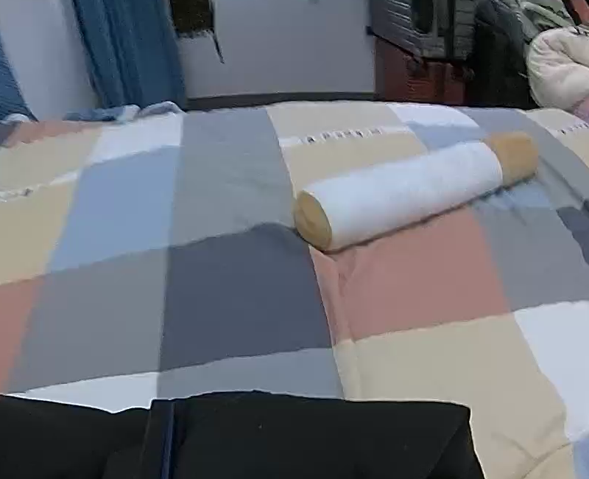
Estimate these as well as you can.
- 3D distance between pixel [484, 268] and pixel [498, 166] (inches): 7
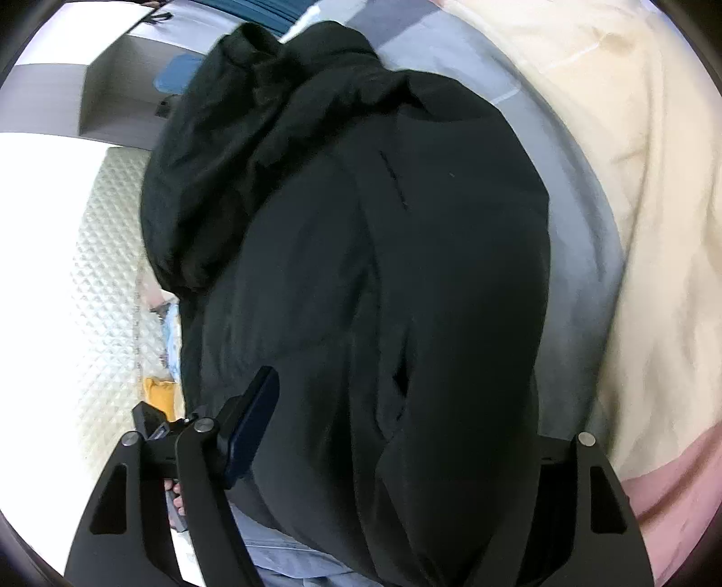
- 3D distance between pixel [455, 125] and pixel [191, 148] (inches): 10
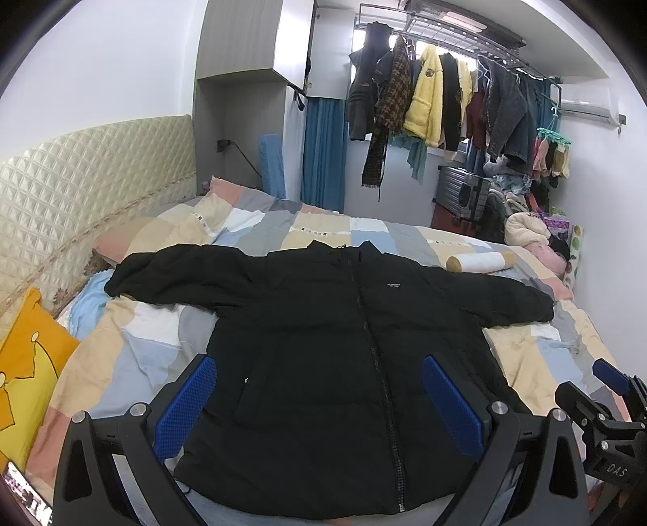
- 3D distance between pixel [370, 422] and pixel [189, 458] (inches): 10
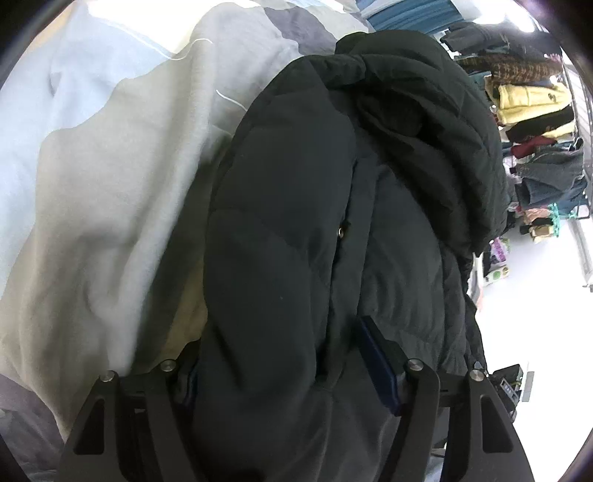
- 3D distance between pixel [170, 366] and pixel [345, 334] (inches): 3
